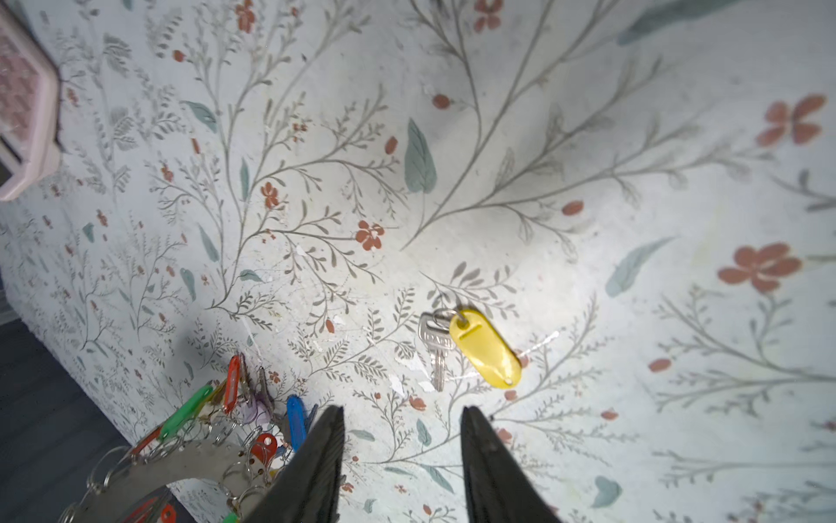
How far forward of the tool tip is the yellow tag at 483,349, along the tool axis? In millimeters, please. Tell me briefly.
60 millimetres ahead.

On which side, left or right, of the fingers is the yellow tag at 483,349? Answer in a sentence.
It's right for the yellow tag at 483,349.

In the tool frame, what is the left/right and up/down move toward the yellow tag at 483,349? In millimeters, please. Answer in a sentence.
It's 46 millimetres to the right and 28 millimetres down in the gripper's frame.

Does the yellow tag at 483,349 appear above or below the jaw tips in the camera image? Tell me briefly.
In the camera image, the yellow tag at 483,349 is above the jaw tips.

